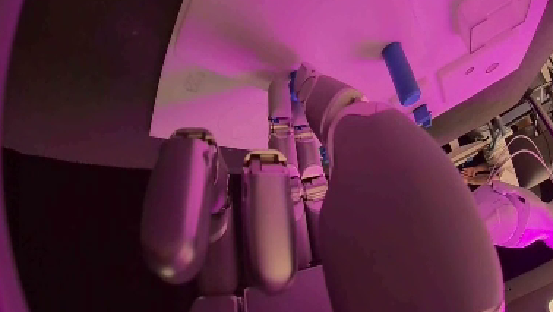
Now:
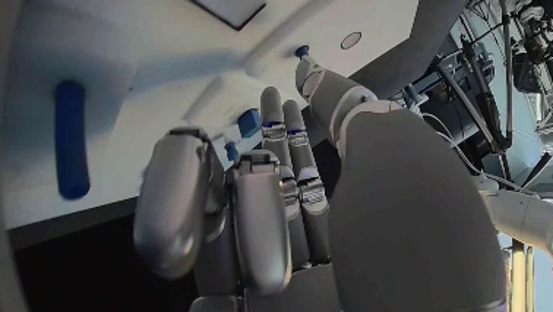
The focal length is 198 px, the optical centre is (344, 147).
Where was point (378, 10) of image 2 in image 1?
[508, 51]
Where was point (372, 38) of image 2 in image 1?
[499, 69]
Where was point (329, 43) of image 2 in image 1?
[481, 69]
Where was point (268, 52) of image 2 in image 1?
[457, 68]
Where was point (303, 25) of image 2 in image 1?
[478, 56]
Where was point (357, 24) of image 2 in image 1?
[497, 59]
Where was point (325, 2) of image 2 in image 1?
[491, 45]
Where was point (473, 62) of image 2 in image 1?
out of view
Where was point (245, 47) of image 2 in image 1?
[447, 62]
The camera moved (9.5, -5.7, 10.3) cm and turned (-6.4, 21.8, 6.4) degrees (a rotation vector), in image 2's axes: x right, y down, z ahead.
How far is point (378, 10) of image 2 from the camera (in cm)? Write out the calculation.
In image 1: (508, 51)
Lens distortion: too large to triangulate
Depth by eye: about 16.3 cm
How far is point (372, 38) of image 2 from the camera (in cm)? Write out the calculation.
In image 1: (499, 69)
Lens distortion: too large to triangulate
Depth by eye: about 20.8 cm
